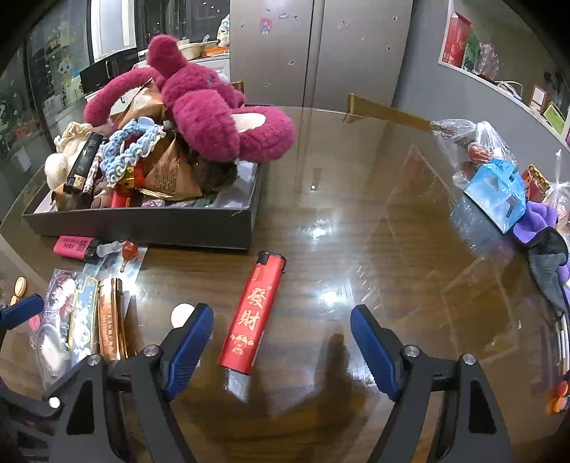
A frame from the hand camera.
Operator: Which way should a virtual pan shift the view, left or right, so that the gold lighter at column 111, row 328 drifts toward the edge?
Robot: right
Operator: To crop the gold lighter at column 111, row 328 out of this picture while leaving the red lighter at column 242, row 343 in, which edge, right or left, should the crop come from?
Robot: left
